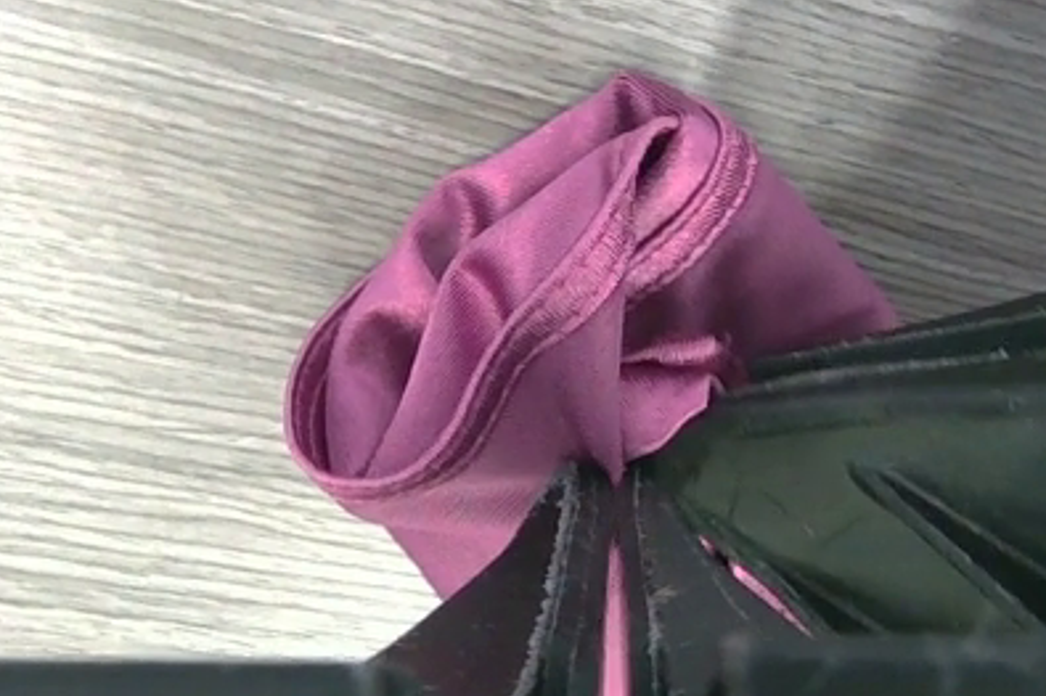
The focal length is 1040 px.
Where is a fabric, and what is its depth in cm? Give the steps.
Location: (573, 292)
Endpoints: (307, 471), (784, 180)
Apparent size = √((784 - 307)² + (471 - 180)²) = 559 px
True size ≈ 8.3 cm
Depth = focal length · true size / apparent size = 1040 · 8.3 / 559 = 15.4 cm
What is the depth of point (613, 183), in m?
0.143
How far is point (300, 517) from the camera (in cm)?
17.4
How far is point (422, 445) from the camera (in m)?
0.151
